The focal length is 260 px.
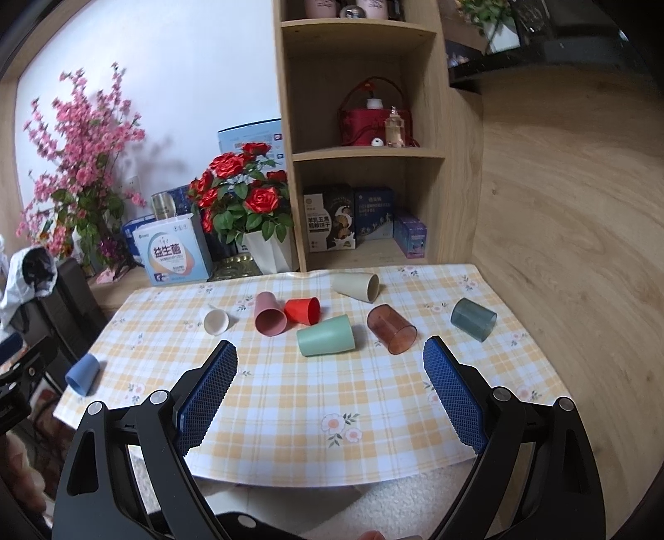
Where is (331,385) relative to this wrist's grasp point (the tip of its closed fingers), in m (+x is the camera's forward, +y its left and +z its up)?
(0.303, -0.006, -0.159)

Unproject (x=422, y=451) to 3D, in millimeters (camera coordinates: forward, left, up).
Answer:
(301, -142, -264)

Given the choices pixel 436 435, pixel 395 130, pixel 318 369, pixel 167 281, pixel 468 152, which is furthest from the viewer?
pixel 167 281

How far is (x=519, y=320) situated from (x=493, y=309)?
0.079 metres

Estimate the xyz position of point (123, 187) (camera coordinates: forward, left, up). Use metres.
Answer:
(0.897, 0.988, 0.428)

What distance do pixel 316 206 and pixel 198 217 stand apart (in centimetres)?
41.2

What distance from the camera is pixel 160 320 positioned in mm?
614

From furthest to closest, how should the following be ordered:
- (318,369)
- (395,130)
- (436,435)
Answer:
(395,130)
(318,369)
(436,435)

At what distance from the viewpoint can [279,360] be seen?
491mm

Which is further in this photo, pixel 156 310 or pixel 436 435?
pixel 156 310

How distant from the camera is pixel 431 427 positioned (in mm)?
334

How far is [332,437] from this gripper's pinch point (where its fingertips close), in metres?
0.301

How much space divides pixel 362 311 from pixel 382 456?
351 mm

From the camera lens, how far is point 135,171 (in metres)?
0.868

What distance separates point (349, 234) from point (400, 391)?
624 millimetres

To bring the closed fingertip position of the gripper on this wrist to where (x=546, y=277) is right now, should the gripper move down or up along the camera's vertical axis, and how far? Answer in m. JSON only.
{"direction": "up", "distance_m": 0.034}

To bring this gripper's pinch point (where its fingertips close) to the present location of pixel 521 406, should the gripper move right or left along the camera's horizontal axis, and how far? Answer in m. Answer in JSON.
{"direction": "right", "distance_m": 0.064}

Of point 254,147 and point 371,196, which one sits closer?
point 254,147

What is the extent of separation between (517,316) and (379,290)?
0.384 meters

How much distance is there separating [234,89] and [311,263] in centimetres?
74.8

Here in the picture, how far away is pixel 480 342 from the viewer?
47.3 centimetres

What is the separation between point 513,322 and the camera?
0.503 metres

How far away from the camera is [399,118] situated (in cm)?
60.3

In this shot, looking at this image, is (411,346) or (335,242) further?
(335,242)

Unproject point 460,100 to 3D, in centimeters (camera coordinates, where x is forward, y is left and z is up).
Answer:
(49.8, -35.3, 46.8)

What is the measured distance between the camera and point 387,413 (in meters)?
0.371

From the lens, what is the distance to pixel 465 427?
0.221 feet
